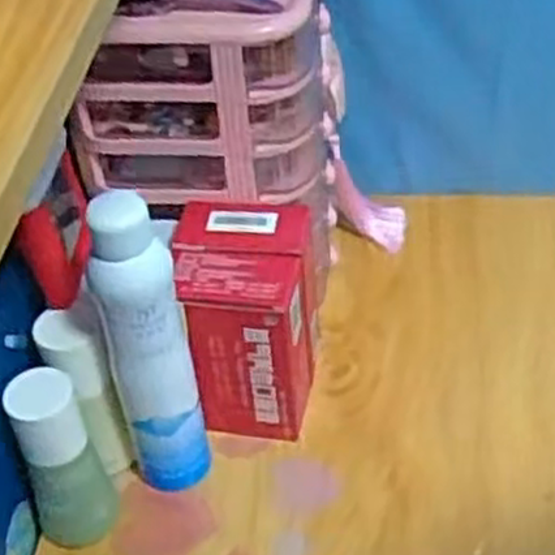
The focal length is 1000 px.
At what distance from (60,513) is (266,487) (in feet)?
0.49

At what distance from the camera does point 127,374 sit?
65.3 cm

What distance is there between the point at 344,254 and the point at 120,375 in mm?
328

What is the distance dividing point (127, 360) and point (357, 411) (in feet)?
0.70

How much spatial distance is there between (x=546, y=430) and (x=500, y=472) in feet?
0.17

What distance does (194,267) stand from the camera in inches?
27.56

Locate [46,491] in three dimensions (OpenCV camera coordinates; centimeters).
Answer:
(-16.2, 15.1, 69.6)

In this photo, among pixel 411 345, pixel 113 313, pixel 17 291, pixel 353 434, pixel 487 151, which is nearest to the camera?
pixel 113 313

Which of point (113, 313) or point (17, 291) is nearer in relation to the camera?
point (113, 313)

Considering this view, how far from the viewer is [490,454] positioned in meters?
0.74

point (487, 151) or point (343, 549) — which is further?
point (487, 151)

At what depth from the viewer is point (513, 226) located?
36.93 inches

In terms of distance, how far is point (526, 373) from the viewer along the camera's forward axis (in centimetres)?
80.4

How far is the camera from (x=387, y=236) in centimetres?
94.6

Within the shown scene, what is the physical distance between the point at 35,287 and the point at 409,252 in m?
0.38

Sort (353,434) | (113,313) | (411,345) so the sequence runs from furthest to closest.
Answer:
(411,345)
(353,434)
(113,313)

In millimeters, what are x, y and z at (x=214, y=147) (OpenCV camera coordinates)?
(-47, -96, 741)

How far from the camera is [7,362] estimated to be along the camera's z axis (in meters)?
0.69

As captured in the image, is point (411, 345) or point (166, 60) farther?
point (411, 345)

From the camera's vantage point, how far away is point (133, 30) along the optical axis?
69.9 centimetres

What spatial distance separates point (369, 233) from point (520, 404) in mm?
238

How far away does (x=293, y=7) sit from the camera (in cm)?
69.2

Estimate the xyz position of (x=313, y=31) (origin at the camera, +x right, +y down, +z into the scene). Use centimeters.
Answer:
(2.6, -18.0, 73.6)
